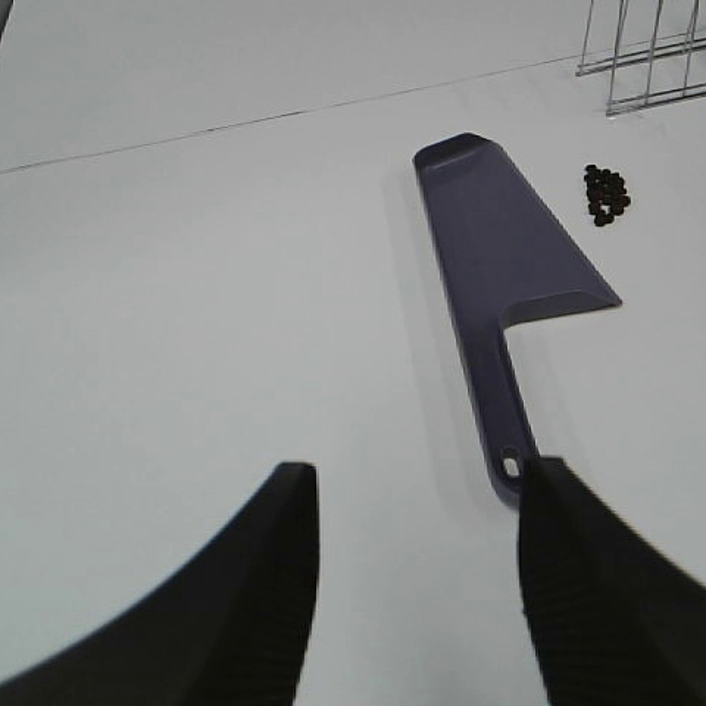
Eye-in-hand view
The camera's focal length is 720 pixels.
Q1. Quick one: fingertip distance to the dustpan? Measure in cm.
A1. around 41.6 cm

